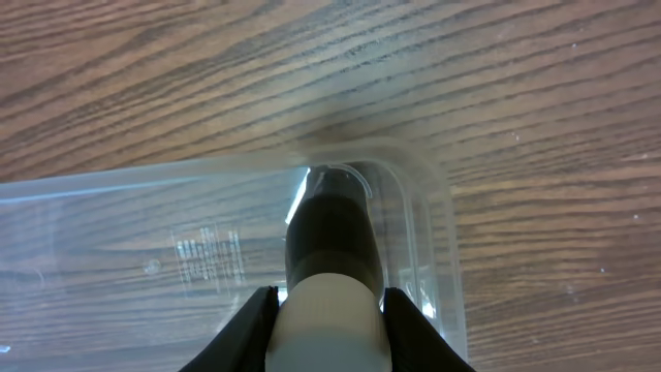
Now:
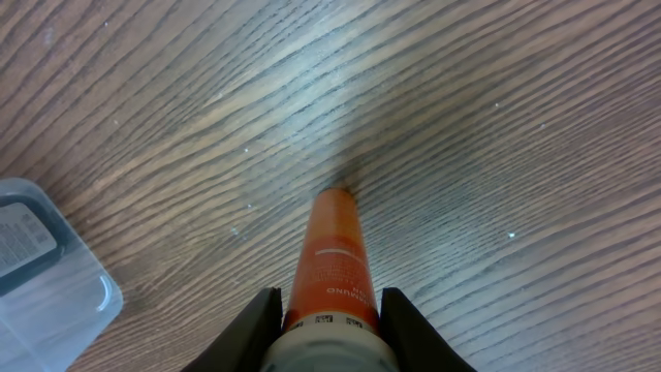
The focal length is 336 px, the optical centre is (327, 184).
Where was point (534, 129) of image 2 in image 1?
out of view
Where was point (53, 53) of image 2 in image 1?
[497, 47]
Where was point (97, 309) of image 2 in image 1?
hidden
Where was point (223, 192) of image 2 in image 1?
[584, 247]
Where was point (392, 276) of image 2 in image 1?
out of view
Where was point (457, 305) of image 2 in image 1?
out of view
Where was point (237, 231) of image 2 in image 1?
[571, 290]
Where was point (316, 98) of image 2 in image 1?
out of view
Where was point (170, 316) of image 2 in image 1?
hidden
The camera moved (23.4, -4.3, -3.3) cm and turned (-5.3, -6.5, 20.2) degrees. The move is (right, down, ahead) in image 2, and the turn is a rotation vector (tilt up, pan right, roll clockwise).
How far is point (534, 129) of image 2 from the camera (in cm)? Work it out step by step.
In image 1: out of view, so can't triangulate
Estimated depth ≈ 17.9 cm
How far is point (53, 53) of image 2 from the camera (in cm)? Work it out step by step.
In image 1: (497, 47)
Lens distortion: small
With the camera's turn undone = (497, 47) rotated by (5.3, 6.5, -20.2) degrees = (486, -64)
Disparity in x = 486 - 53 = 433 px
Pixels from centre = 486 - 327 = 159 px
Depth = (focal length × move right - pixels from centre × move ahead) / disparity = (336 × 23.4 - 159 × (-3.3)) / 433 = (7862.4 - (-524.7)) / 433 = 8387.1 / 433 = 19.4 cm
